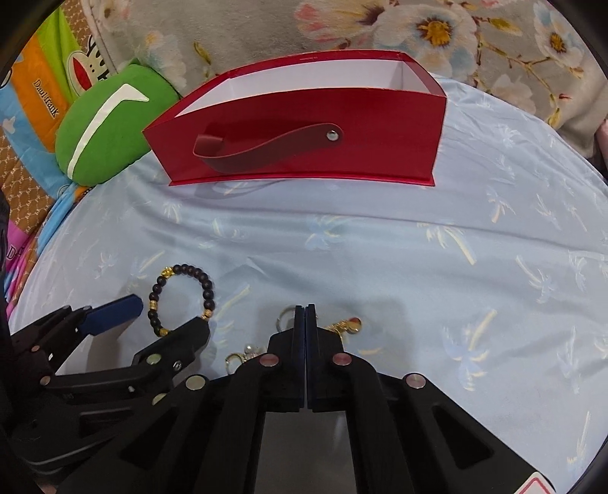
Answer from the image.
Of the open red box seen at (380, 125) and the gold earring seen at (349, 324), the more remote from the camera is the open red box.
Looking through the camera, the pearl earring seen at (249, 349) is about 12.7 centimetres away.
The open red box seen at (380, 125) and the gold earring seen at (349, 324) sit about 15.4 centimetres from each other.
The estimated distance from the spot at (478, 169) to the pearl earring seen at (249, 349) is 29.4 centimetres.
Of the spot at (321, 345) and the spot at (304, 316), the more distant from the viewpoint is the spot at (304, 316).
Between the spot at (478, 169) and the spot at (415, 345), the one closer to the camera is the spot at (415, 345).
